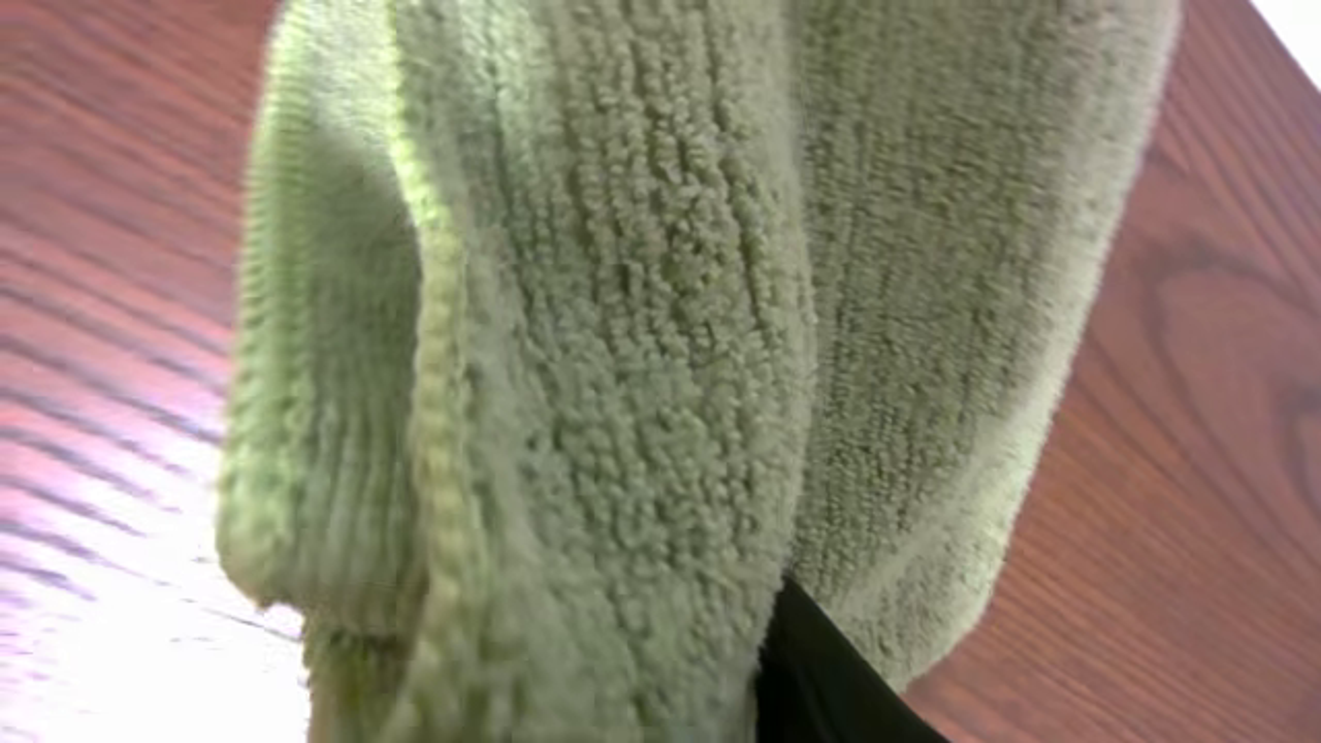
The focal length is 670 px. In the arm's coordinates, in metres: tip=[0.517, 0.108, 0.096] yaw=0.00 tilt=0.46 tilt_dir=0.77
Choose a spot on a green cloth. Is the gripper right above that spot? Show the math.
Green cloth: at (675, 244)
Spot straight below the gripper: (657, 610)
Gap right in the picture ≈ -0.001 m
Gap up in the picture ≈ 0.051 m
Picture right, in the arm's axes = (cos(yaw), sin(yaw)) = (cos(0.00), sin(0.00)) = (1.000, 0.000)
Picture up, in the arm's axes = (-sin(yaw), cos(yaw)) = (0.000, 1.000)
Move = gap right · picture right + gap up · picture up = -0.001 · (1.000, 0.000) + 0.051 · (0.000, 1.000) = (-0.001, 0.051) m
Target = tip + move = (0.517, 0.108) + (-0.001, 0.051) = (0.516, 0.159) m
Length of the move = √((-0.001)² + 0.051²) = 0.051 m
Lined up (within 0.02 m)? 0.051 ≥ 0.02, so no
